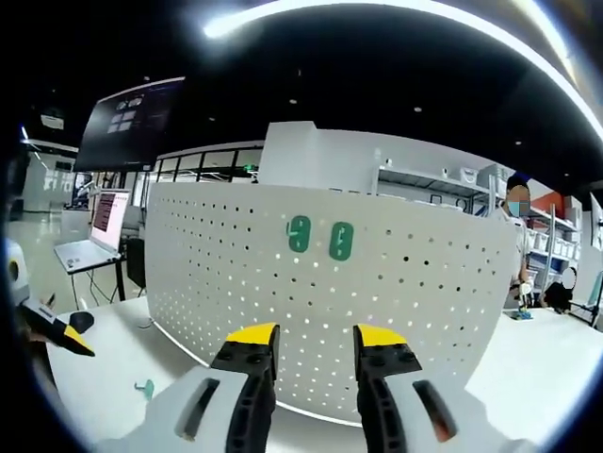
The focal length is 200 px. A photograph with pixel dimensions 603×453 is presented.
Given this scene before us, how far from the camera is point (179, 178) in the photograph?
167.42 inches

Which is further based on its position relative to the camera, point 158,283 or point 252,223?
point 158,283

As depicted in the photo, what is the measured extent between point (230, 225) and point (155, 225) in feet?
0.81

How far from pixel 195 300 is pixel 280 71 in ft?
8.04

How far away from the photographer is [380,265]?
0.22 m

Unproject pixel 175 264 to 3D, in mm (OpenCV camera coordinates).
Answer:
(-272, 65, 323)

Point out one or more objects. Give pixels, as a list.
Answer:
- loose hook (144, 388)
- table (104, 378)

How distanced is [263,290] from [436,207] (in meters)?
0.24

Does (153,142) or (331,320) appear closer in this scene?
(331,320)

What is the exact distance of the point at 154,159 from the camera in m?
0.43

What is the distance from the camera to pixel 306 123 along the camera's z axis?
2.77 meters

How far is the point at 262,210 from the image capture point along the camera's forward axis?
0.853 ft

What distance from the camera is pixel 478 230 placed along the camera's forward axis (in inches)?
7.07

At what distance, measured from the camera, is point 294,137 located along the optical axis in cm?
280.1

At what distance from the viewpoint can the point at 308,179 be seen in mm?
2749

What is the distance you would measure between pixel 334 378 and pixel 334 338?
0.07 metres

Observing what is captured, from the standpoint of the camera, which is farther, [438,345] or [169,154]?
[169,154]

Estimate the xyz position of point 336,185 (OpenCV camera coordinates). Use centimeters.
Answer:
(33.2, -64.4, 272.2)
